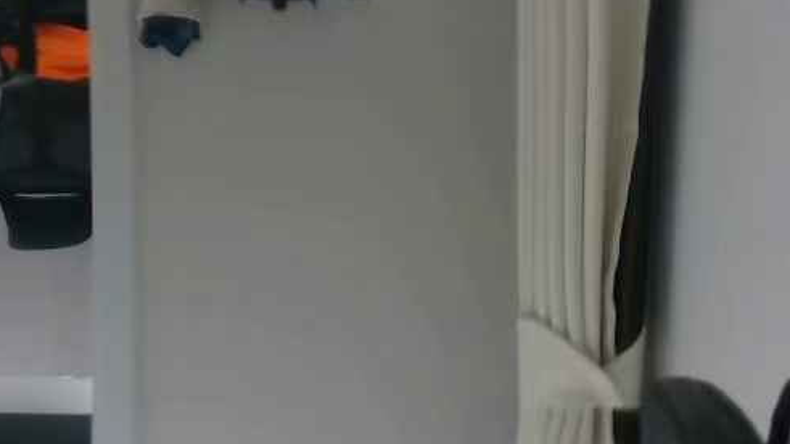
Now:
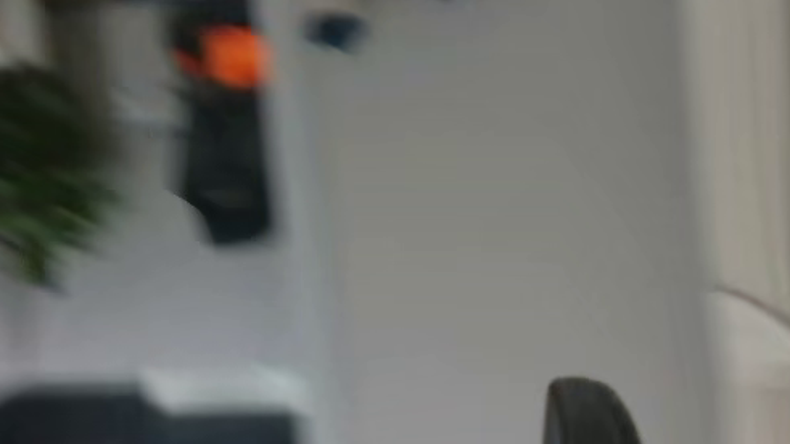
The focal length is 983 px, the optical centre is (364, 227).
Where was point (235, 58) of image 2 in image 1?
[61, 54]
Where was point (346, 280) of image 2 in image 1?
[162, 293]
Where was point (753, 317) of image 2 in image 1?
[556, 349]
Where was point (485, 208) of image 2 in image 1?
[309, 227]
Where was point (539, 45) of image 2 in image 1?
[373, 71]
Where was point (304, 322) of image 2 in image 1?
[114, 334]
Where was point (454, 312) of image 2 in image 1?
[271, 331]
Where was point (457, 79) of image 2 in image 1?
[290, 96]
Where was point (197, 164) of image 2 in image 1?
[10, 161]
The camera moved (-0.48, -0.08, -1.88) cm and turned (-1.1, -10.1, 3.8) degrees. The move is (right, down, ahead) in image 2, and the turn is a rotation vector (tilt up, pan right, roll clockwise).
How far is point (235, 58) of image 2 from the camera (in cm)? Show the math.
Match in image 1: (61, 54)
Lens distortion: small
Without the rotation = (61, 54) rotated by (1.1, 10.1, -3.8) degrees = (231, 56)
Shift in x = 231 - 235 = -4 px, too small to triangulate
Depth: about 374.5 cm
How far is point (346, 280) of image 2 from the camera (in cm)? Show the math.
Match in image 1: (162, 293)
Lens distortion: small
Without the rotation = (162, 293) rotated by (1.1, 10.1, -3.8) degrees = (342, 280)
Shift in x = 342 - 346 = -4 px, too small to triangulate
Depth: about 158.4 cm
